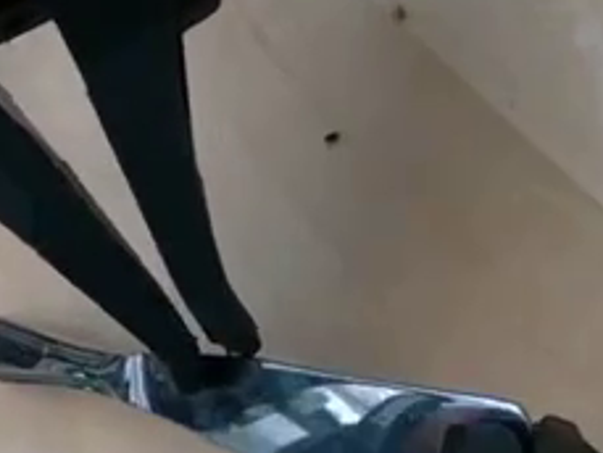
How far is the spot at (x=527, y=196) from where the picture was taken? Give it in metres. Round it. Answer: around 0.16 metres
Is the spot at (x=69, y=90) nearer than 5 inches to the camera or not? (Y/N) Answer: N
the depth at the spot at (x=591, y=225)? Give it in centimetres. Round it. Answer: around 15 centimetres
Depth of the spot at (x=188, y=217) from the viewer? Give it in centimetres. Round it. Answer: around 15 centimetres
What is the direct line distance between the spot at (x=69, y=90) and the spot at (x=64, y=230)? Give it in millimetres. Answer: around 160 millimetres
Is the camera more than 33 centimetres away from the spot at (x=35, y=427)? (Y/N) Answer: N
